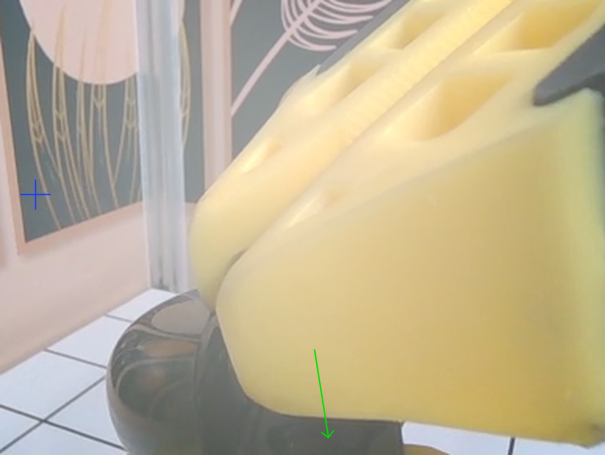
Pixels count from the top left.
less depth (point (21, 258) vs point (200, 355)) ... Point (200, 355)
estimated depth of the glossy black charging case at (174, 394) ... 0.07 m
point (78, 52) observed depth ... 0.72 m
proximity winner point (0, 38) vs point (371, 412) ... Point (371, 412)
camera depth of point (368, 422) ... 0.08 m
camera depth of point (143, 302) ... 0.83 m
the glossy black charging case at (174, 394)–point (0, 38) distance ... 0.66 m
